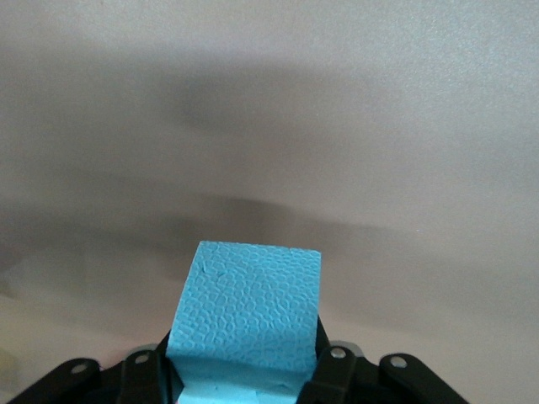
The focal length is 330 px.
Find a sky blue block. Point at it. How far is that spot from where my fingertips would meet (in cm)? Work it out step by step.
Where the fingertips would meet: at (249, 321), depth ~ 16.4 cm
Sky blue block: at (242, 340), depth ~ 11.8 cm
Forward = object depth - fingertip depth = 11.8 - 16.4 = -4.6 cm
Right of the fingertips ~ 0.0 cm
Down from the fingertips ~ -1.0 cm
Total distance = sqrt(forward**2 + right**2 + down**2) = sqrt((-4.6)**2 + 0.0**2 + (-1.0)**2) = 4.7 cm
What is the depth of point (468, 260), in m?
0.217
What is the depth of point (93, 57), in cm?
21.1
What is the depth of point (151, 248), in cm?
26.2
